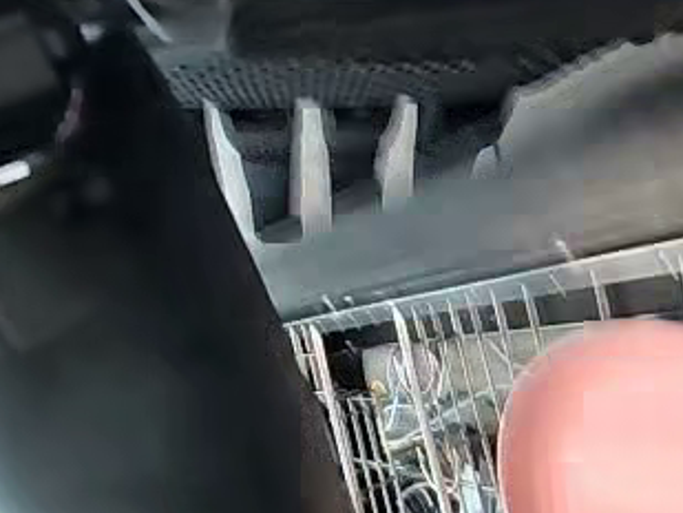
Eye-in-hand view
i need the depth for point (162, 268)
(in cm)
5.3 centimetres.
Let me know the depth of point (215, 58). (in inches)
2.6 inches.
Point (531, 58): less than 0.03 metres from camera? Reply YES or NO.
NO.
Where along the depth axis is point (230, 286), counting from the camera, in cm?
6.0 centimetres.
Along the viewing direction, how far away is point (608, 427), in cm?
30.8 centimetres.
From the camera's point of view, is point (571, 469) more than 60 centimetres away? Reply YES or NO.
NO.
